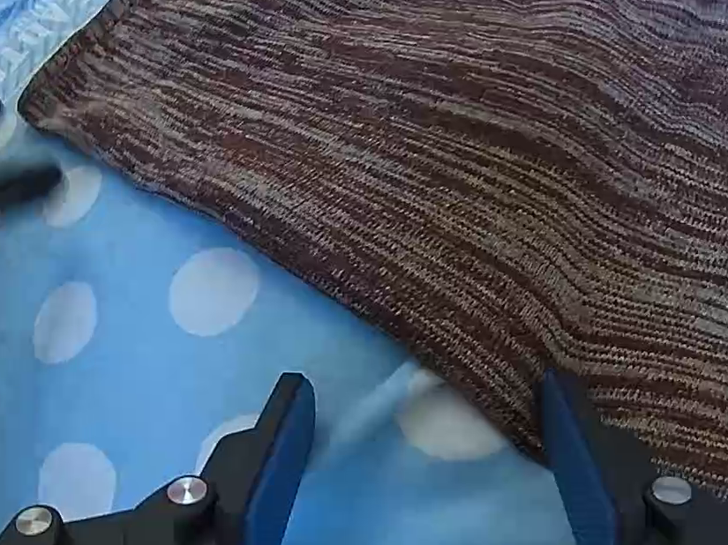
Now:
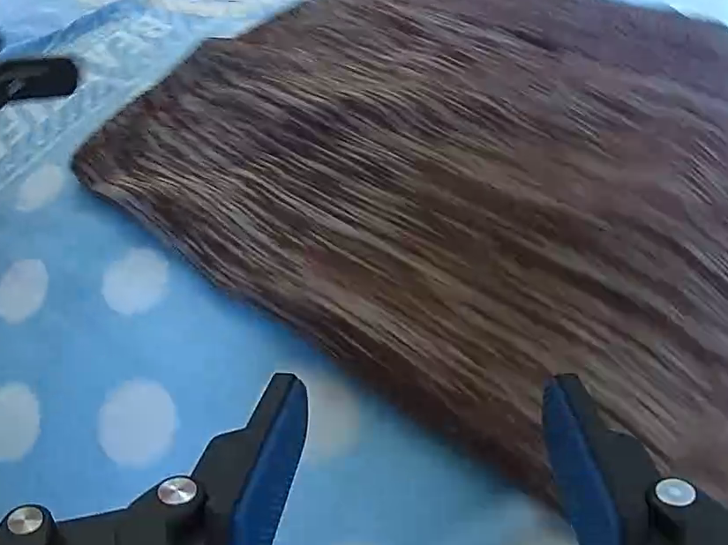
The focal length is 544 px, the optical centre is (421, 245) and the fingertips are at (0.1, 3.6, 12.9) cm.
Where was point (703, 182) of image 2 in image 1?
[619, 18]
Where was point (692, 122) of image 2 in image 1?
out of view
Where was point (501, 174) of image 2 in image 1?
[401, 39]
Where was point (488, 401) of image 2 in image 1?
[373, 261]
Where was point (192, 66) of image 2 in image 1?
out of view
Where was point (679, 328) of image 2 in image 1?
[590, 170]
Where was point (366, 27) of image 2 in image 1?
out of view
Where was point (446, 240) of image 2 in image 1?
[341, 108]
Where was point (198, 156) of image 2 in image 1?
[127, 76]
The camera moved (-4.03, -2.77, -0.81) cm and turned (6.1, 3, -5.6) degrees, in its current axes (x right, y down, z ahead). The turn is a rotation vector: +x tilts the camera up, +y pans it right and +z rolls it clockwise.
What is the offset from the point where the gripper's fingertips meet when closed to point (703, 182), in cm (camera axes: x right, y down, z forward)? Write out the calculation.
Match in image 1: (619, 18)
Lens distortion: too large to triangulate
Estimated depth ≈ 18.9 cm
Right of the camera ≈ 10.9 cm
Down from the camera ≈ -2.5 cm
Offset = (right, down, depth) - fingertips = (10.9, -2.5, 18.9) - (0.1, 3.6, 12.9) = (10.8, -6.1, 6.0) cm
Is that point where the fingertips would close? no
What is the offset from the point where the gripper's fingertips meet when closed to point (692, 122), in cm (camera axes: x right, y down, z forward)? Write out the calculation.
Match in image 1: out of view, so can't triangulate
Estimated depth ≈ 20.5 cm
Right of the camera ≈ 11.4 cm
Down from the camera ≈ -5.2 cm
Offset = (right, down, depth) - fingertips = (11.4, -5.2, 20.5) - (0.1, 3.6, 12.9) = (11.3, -8.8, 7.6) cm
Is that point where the fingertips would close? no
